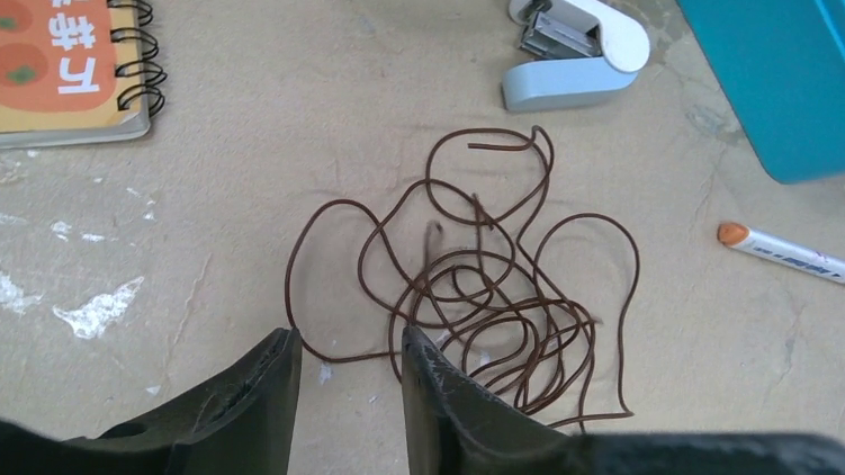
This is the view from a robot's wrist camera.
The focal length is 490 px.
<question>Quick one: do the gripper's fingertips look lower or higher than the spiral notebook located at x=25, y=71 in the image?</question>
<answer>lower</answer>
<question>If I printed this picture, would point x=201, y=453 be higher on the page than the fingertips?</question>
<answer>no</answer>
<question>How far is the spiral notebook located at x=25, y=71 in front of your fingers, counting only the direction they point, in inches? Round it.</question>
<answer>3 in</answer>
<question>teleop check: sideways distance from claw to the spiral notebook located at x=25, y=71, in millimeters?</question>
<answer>112 mm left</answer>
